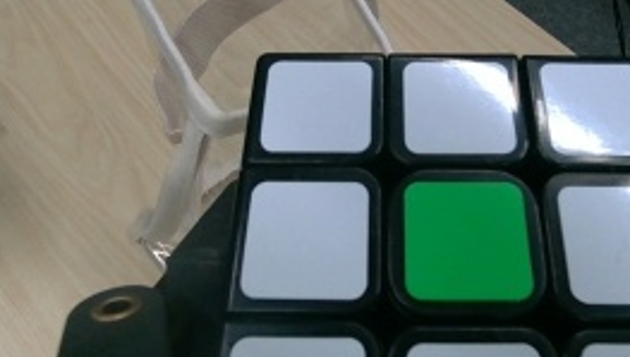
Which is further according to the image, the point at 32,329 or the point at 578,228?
the point at 32,329

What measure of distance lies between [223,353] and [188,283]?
14mm

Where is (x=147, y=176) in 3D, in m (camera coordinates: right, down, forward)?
(-0.113, -0.002, 0.380)

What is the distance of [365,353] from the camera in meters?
0.064

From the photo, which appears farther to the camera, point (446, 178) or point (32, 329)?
point (32, 329)

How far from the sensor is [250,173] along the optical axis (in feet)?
0.250

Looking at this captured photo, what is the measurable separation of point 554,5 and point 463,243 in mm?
1522

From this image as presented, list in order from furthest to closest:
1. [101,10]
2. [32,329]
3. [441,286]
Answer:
[101,10] > [32,329] > [441,286]

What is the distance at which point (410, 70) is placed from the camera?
0.081m

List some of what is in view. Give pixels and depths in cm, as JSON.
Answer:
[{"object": "puzzle cube", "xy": [465, 240], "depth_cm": 6.7}]

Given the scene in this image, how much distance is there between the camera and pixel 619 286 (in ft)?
0.205

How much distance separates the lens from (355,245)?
0.229ft

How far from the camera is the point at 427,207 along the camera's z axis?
7.0 cm

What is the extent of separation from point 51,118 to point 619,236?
0.413m

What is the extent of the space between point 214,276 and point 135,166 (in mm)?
328

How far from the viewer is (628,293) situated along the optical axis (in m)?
0.062

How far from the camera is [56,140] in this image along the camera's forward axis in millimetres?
396

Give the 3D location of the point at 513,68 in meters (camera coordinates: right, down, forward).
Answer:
(0.031, -0.017, 0.078)
